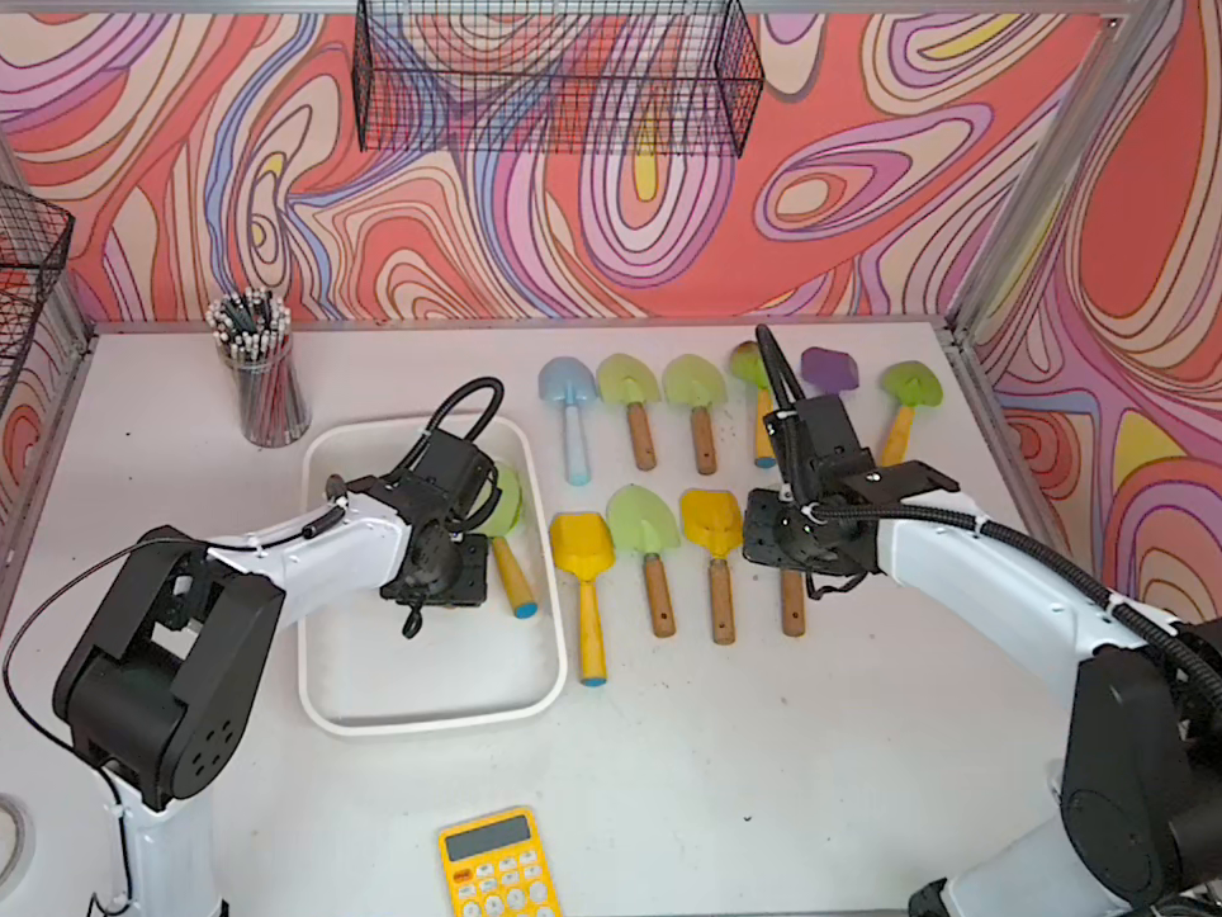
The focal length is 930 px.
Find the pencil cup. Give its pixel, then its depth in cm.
(251, 329), 97.5 cm
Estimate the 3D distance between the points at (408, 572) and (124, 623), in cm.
24.4
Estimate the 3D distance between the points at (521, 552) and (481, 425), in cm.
19.1
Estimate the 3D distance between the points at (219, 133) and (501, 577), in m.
0.587
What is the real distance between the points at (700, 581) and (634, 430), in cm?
20.4
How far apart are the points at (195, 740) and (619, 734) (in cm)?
50.6
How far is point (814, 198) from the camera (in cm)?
112.7
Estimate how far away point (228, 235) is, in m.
1.154
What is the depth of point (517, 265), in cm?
120.3
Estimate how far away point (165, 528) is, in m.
0.549
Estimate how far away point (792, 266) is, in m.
1.210
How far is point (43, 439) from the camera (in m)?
1.172
